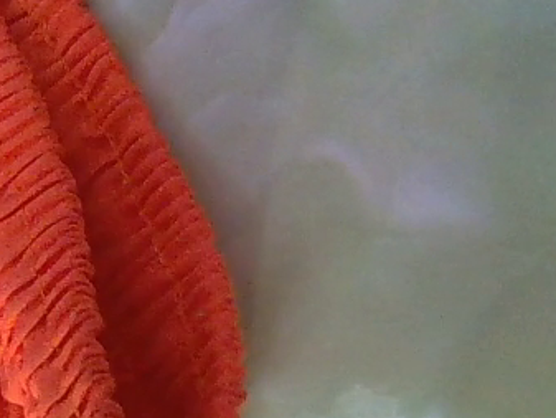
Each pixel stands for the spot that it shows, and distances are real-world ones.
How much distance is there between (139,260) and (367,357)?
0.04 m

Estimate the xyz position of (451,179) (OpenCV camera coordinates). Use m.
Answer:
(0.026, -0.004, 0.102)

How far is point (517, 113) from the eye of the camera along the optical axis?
0.10 meters

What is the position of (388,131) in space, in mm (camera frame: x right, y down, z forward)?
(17, -12, 104)

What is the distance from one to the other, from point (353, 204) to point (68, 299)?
0.05 meters

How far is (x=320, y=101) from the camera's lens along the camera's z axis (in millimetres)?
106

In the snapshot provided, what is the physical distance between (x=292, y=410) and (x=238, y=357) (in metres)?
0.02

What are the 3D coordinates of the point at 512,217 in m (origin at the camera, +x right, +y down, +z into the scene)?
(0.034, 0.001, 0.100)

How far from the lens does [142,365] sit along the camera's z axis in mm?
109

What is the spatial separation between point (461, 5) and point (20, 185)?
0.08m

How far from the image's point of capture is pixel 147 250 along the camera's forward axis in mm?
110

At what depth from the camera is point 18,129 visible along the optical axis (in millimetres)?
109

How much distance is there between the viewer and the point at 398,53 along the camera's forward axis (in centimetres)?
10.2

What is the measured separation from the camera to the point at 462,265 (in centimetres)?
10.3

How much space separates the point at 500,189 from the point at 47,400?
0.08 metres

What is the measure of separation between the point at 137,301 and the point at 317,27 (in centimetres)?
5.4

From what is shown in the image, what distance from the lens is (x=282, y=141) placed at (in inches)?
4.30

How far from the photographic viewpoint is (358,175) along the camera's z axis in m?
0.11
